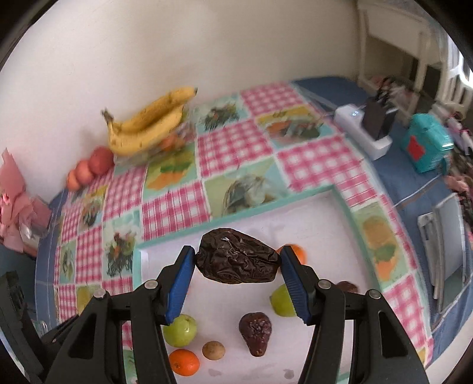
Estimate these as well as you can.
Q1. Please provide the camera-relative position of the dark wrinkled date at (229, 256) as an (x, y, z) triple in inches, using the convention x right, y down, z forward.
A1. [-0.2, 1.2, 4.1]

